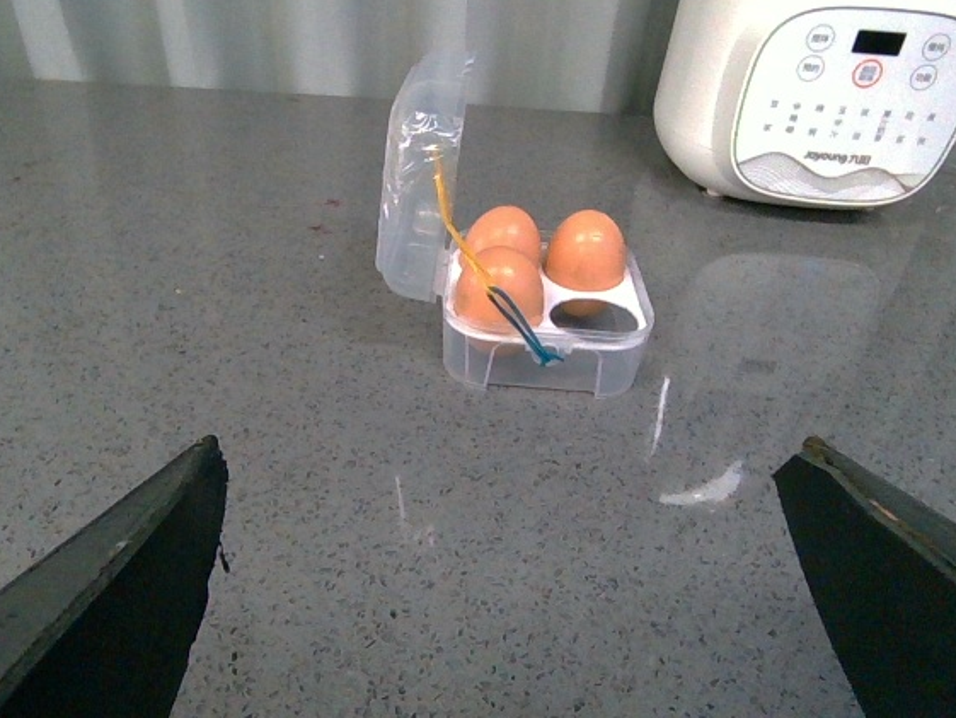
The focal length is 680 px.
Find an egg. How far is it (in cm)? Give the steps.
Pixel: (508, 227)
Edges: (474, 224), (539, 238)
Span in pixels = sqrt((539 - 474)^2 + (238 - 224)^2) = 66 px
Actual span: about 3.4 cm
Distance from the camera = focal length * actual span / span in pixels = 680 * 3.4 / 66 = 35.0 cm
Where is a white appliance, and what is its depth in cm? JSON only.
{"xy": [823, 70], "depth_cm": 44.8}
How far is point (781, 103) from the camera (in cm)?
46.2
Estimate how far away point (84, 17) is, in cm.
72.3
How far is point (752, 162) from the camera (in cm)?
48.7
